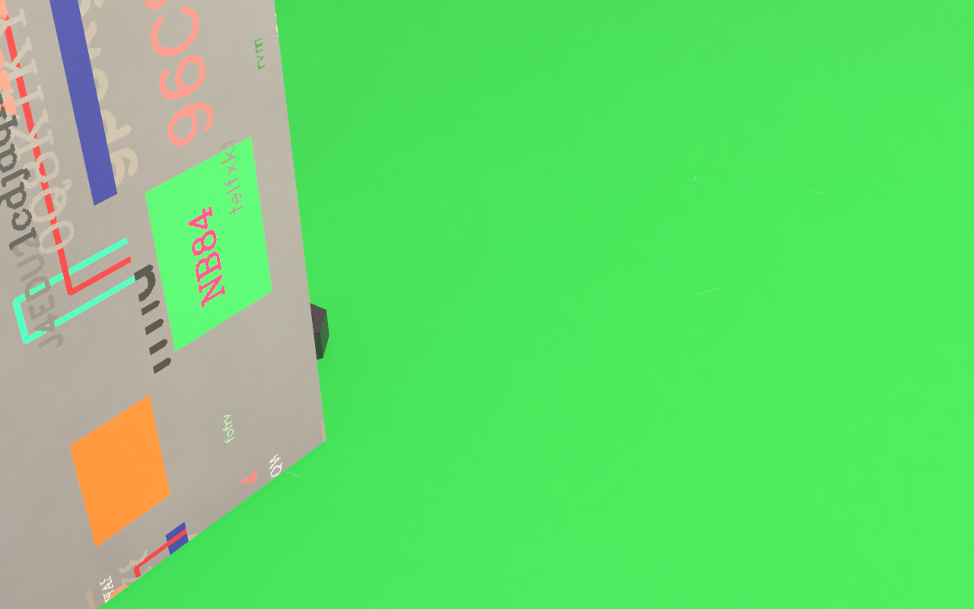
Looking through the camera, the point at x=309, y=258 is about 479 mm away.
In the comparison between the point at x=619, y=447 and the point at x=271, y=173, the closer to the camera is the point at x=271, y=173.
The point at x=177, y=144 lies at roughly 320 mm from the camera.
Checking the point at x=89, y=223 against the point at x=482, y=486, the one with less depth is the point at x=89, y=223.
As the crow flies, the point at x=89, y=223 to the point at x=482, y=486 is 134 mm.
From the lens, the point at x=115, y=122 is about 304 mm away.
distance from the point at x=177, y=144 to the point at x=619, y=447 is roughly 152 mm
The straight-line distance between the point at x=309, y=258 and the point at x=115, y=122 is 178 mm.
